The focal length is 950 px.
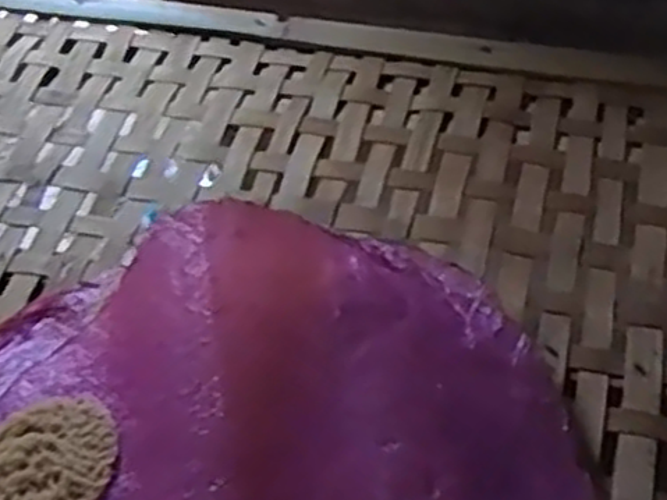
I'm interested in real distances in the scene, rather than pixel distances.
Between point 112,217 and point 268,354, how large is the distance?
0.24 metres

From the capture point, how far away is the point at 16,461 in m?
0.53

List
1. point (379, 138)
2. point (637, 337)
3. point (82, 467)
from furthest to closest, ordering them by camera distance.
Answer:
point (379, 138), point (637, 337), point (82, 467)

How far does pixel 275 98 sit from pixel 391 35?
0.11 m

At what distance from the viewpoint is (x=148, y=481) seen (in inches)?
19.83

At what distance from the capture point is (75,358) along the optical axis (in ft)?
1.88

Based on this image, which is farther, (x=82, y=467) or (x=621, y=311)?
(x=621, y=311)

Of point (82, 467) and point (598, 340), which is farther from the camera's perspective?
point (598, 340)

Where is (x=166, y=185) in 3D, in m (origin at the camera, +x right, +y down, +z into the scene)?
(-0.125, -0.049, 0.728)

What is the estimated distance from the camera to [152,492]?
1.628 ft

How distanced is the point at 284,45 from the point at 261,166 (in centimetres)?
13.5

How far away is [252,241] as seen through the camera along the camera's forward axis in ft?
1.83

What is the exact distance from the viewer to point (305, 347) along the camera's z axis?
534 millimetres

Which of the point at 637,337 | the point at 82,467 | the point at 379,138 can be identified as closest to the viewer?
the point at 82,467

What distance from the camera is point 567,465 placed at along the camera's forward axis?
53.1 cm

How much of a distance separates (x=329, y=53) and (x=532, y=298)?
0.963 ft

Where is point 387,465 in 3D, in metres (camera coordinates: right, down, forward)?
(0.029, 0.113, 0.507)

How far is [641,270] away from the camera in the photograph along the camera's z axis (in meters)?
0.63

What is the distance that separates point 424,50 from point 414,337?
0.988 ft

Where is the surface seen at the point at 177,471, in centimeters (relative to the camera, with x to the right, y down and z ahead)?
(-7.6, 10.9, 48.7)

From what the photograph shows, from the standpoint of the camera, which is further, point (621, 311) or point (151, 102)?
point (151, 102)

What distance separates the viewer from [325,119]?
748 mm

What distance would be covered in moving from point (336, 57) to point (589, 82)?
211 millimetres
